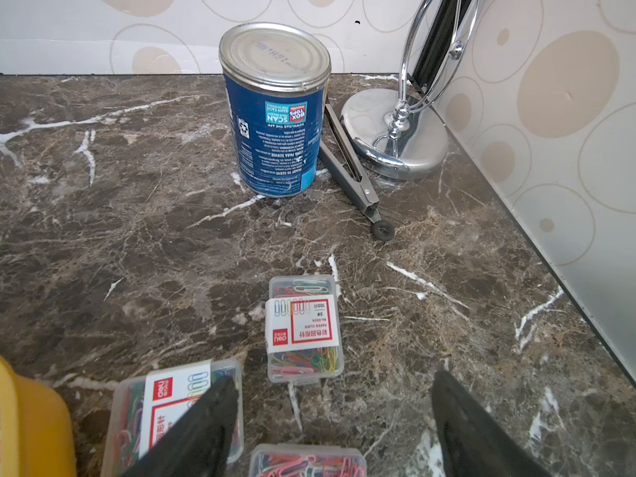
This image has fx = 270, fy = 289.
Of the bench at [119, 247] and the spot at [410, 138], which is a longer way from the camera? The farther one is the spot at [410, 138].
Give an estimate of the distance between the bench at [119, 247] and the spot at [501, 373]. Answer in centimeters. ~33.3 centimeters
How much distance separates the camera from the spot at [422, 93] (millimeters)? 462 millimeters or so.
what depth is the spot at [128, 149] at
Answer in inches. About 11.1 inches.
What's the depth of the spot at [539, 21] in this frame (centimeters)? Looks like 31.1 centimeters.
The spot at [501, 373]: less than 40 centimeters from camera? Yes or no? yes
